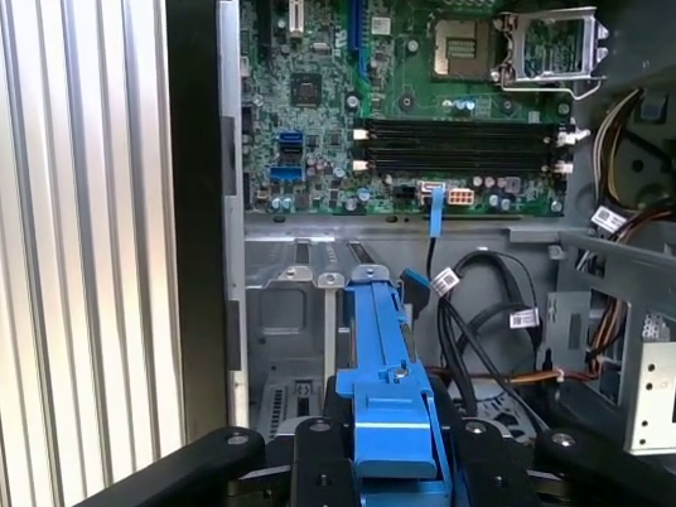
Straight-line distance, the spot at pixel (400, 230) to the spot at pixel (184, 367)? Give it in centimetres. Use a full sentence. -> The spot at pixel (184, 367) lies at a distance from the spot at pixel (400, 230) of about 21.3 centimetres.
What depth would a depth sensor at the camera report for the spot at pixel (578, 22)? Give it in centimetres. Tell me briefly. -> The spot at pixel (578, 22) sits 34.1 centimetres from the camera.
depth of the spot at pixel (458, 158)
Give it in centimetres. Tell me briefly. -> The depth of the spot at pixel (458, 158) is 35.8 centimetres.
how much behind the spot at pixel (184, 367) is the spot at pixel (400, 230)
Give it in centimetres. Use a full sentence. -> Depth-wise, the spot at pixel (400, 230) exceeds the spot at pixel (184, 367) by 16.9 centimetres.
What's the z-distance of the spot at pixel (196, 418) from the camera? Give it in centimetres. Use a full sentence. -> The photo places the spot at pixel (196, 418) at a depth of 21.7 centimetres.
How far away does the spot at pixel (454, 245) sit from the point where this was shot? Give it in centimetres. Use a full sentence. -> The depth at the spot at pixel (454, 245) is 38.7 centimetres.
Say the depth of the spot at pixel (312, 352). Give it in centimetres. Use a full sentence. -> The camera sees the spot at pixel (312, 352) at a depth of 39.6 centimetres.
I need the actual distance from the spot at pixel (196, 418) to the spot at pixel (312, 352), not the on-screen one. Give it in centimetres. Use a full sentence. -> Taking depth into account, the spot at pixel (196, 418) and the spot at pixel (312, 352) are 18.4 centimetres apart.
